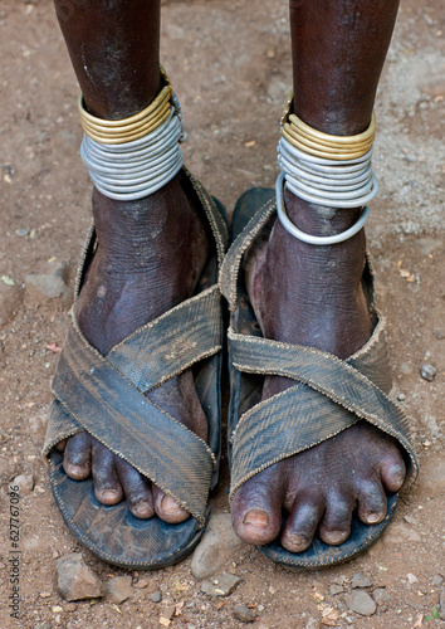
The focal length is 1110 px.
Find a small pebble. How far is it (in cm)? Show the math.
Position in the image: (221, 585)
Opposite edges: (201, 591), (241, 579)
Size in the image = √((241 − 201)² + (591 − 579)²) = 42 px
Physical size ≈ 2.3 cm
Depth = focal length × physical size / size in the image = 1110 × 2.3 / 42 = 60.8 cm
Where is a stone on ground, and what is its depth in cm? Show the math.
Position in the image: (214, 546)
Opposite edges: (199, 578), (229, 513)
Size in the image = √((229 − 199)² + (578 − 513)²) = 72 px
Physical size ≈ 4.0 cm
Depth = focal length × physical size / size in the image = 1110 × 4.0 / 72 = 61.7 cm
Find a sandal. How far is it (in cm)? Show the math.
Position in the image: (138, 418)
Opposite edges: (116, 561), (191, 176)
Size in the image = √((191 − 116)² + (561 − 176)²) = 392 px
Physical size ≈ 22.6 cm
Depth = focal length × physical size / size in the image = 1110 × 22.6 / 392 = 64.0 cm
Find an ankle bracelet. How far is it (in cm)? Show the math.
Position in the image: (324, 171)
Opposite edges: (288, 98), (355, 233)
Size in the image = √((355 − 288)² + (233 − 98)²) = 151 px
Physical size ≈ 8.2 cm
Depth = focal length × physical size / size in the image = 1110 × 8.2 / 151 = 60.3 cm
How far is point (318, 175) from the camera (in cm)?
60.7
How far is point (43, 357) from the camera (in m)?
0.74
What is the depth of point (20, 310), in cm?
77.1
